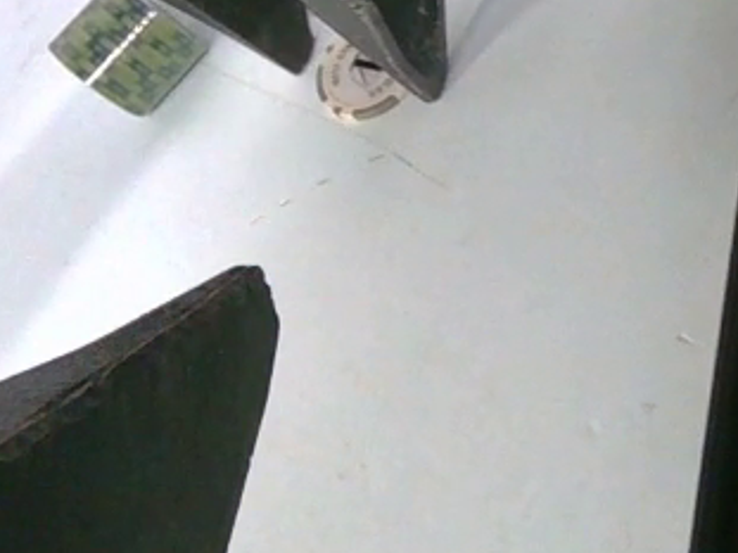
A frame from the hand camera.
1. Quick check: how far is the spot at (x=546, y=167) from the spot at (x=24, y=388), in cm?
My estimate is 21.3 cm.
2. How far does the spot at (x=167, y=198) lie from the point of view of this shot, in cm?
Maybe 37.6 cm.
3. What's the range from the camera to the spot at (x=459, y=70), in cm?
Estimated at 33.1 cm.
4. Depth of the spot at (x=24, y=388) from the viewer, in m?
0.110 m, roughly.
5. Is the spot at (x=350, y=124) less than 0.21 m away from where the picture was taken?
No
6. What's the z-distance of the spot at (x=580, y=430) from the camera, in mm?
It's roughly 266 mm from the lens.
